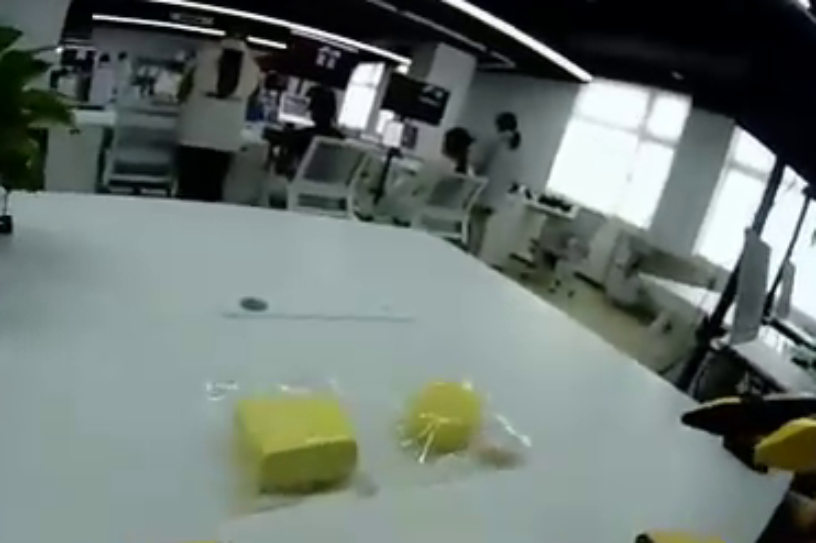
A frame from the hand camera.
Which way, right or left in the camera's view, would the squarer block at (295, 440) move if kicked on the side turned toward the rounder block at (443, 416)?
left
Suppose each object is pasted where the other one was. Is the squarer block at (295, 440) now to the right or left of the rounder block at (443, 416)?
right
